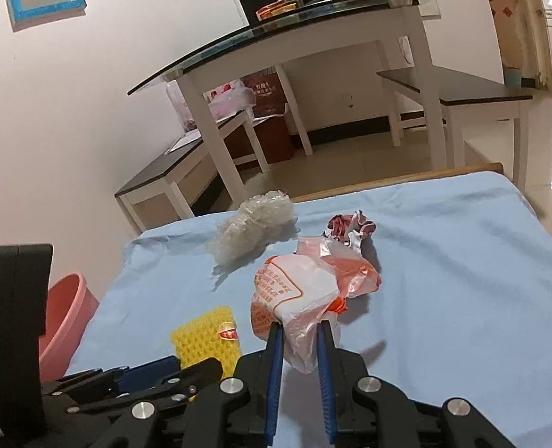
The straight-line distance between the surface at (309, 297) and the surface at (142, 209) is 123.3 cm.
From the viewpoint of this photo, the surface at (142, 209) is 118.9 cm away.
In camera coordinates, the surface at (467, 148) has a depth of 129.4 cm.
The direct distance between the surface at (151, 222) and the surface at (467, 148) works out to 165.2 cm.
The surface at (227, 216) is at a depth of 36.4 cm.
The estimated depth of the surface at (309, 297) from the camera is 12.1 cm.
